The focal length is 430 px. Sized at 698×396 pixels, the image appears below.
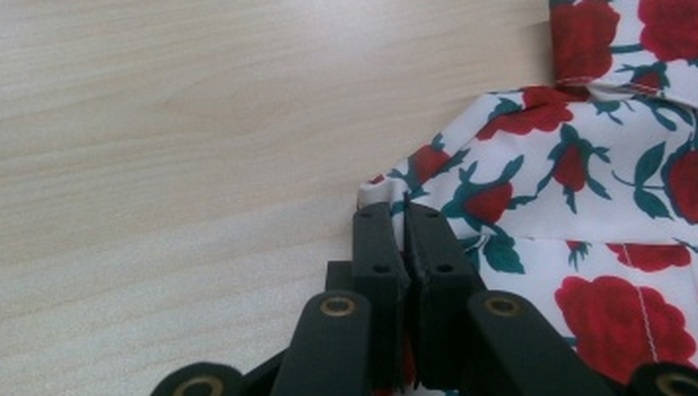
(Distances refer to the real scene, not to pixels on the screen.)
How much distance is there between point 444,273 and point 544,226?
70 mm

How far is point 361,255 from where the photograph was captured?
0.271 ft

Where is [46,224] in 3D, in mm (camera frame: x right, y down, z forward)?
(-82, 7, 116)

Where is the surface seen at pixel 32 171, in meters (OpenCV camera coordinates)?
(-0.091, -0.008, 0.123)

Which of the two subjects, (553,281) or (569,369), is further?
(553,281)

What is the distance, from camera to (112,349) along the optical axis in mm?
103

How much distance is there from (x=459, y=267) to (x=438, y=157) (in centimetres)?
5.1

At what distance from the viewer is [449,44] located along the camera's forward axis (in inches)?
6.35

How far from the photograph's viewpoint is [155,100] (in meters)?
0.137

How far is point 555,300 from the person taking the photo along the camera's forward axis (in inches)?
4.47

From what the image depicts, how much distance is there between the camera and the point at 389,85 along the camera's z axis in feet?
0.490

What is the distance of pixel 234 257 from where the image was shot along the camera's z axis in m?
0.117

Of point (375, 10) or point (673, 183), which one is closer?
point (673, 183)

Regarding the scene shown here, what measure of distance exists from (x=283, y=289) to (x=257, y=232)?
18mm

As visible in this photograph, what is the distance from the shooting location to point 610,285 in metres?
0.121

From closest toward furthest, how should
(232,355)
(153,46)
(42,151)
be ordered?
(232,355), (42,151), (153,46)

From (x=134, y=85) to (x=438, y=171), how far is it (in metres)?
0.101

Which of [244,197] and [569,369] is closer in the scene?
[569,369]

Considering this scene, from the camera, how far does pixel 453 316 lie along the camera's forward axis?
76mm

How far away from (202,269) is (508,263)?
81mm

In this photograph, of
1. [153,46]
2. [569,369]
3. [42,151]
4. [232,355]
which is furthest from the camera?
[153,46]

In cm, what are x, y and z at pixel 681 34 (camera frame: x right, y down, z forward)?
(10.8, -5.3, 13.7)

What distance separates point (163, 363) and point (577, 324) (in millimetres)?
105
